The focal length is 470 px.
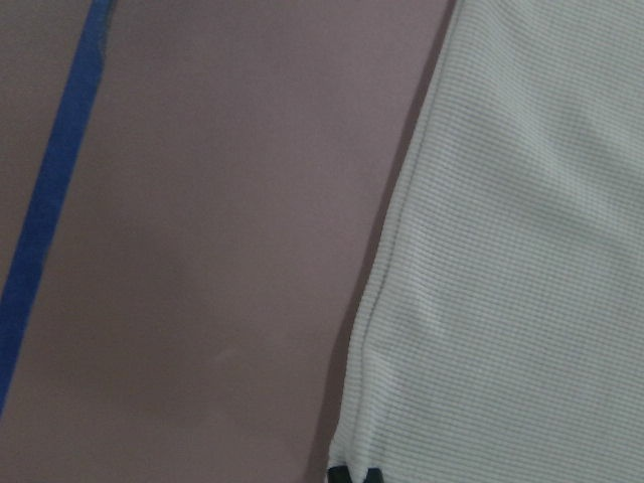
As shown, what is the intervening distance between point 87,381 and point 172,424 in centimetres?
3.1

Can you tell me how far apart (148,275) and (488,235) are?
0.120 metres

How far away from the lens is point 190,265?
15.7 cm

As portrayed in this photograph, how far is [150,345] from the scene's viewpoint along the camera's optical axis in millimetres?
154

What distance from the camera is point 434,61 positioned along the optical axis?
0.169 metres

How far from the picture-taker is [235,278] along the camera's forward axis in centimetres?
15.8

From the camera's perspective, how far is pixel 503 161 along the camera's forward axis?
168 millimetres

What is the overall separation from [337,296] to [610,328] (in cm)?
10.4

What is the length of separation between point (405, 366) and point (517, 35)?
126 millimetres

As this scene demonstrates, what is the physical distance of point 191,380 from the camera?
0.511 ft

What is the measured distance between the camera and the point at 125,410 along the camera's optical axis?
15.3 centimetres

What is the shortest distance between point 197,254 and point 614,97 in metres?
0.164

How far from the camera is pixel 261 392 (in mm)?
158

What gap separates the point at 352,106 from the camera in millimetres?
164

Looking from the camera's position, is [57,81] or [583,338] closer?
[57,81]

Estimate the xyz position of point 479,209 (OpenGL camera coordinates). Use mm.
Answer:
(56, 12, -168)

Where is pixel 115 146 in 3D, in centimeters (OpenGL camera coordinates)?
(-6.8, 3.2, -15.5)

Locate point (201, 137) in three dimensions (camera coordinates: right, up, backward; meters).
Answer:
(-0.041, 0.036, -0.158)

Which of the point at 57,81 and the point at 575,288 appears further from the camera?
the point at 575,288

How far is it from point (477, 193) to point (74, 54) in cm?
14.5
